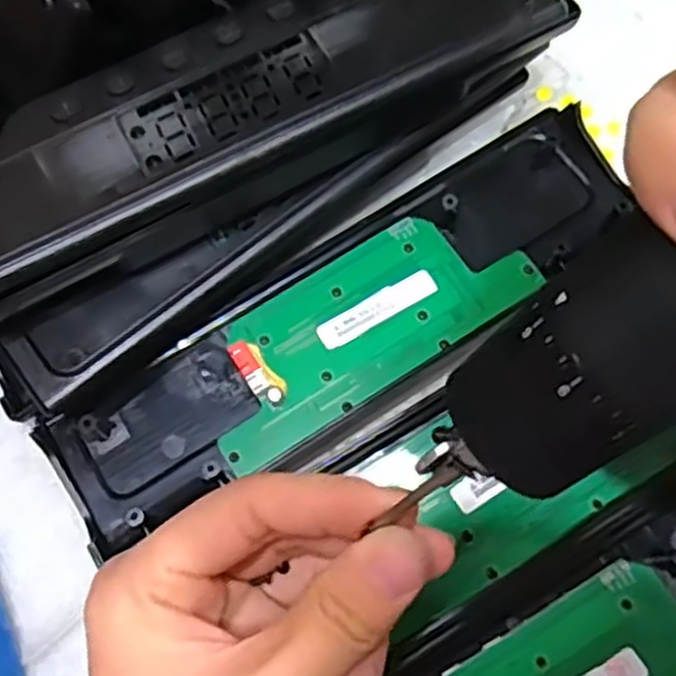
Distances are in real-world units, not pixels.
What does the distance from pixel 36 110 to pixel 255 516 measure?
17.2 cm

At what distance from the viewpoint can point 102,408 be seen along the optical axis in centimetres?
29.7

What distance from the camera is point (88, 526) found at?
0.281 m

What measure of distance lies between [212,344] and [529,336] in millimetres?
179

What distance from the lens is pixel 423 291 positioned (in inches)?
11.98

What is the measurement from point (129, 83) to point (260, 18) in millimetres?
54

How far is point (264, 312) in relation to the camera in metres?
0.304

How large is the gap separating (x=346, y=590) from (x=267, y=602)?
4.0cm

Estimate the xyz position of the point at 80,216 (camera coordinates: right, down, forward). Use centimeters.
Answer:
(-8.7, -4.1, 26.1)

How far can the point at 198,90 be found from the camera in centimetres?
27.4

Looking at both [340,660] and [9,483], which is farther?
[9,483]

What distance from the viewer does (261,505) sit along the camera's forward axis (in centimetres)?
20.0

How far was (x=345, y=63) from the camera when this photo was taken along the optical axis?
275 millimetres

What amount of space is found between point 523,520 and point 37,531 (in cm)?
17.3

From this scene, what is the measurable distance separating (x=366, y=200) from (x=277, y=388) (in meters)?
0.096

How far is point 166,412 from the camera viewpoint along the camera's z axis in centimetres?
30.1

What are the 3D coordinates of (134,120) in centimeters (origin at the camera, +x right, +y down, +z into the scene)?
(-7.1, -7.6, 26.9)

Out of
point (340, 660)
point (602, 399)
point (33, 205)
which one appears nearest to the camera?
point (602, 399)

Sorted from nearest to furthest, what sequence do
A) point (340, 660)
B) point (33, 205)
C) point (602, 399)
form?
point (602, 399), point (340, 660), point (33, 205)

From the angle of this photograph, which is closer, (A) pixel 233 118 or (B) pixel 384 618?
(B) pixel 384 618

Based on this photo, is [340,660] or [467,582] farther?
[467,582]

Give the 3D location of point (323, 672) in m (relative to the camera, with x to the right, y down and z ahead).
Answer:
(-0.004, 0.077, 0.186)

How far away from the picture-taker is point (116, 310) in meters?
0.280
